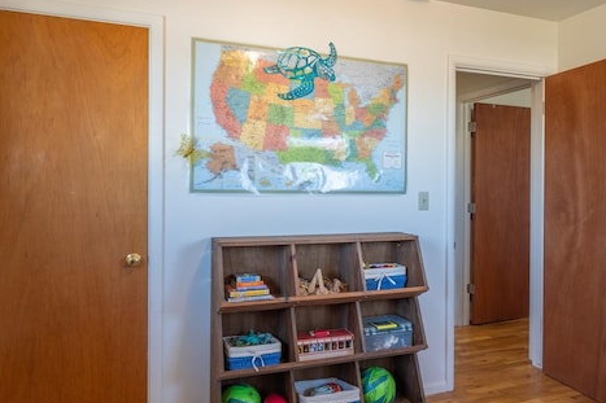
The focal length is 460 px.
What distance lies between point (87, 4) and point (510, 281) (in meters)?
3.92

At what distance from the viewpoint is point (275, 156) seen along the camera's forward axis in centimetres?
237

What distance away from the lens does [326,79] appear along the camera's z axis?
245 cm

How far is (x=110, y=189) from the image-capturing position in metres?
2.15

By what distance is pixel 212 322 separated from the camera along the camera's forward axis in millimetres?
2236

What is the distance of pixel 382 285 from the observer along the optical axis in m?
2.31

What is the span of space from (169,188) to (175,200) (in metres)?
0.06

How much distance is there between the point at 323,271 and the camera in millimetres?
2432

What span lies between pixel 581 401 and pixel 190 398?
7.30 ft

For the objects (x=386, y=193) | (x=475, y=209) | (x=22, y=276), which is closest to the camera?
(x=22, y=276)

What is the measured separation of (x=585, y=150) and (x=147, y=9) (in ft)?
8.30

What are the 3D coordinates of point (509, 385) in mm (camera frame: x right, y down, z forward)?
(1305, 1164, 2840)

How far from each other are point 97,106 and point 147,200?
472 mm

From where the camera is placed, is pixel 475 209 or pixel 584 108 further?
pixel 475 209

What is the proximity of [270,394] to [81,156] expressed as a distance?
4.76ft

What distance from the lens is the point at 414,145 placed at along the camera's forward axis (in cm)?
265

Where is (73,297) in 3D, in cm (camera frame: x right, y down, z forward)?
(-103, 43, 212)

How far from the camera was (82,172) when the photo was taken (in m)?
2.11

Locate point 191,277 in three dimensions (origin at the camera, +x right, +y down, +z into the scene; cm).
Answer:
(-54, 37, 227)

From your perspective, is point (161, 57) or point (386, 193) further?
point (386, 193)

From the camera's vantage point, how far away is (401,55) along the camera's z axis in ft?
8.58

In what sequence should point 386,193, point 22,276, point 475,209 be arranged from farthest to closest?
point 475,209
point 386,193
point 22,276

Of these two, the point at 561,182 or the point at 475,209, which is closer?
the point at 561,182
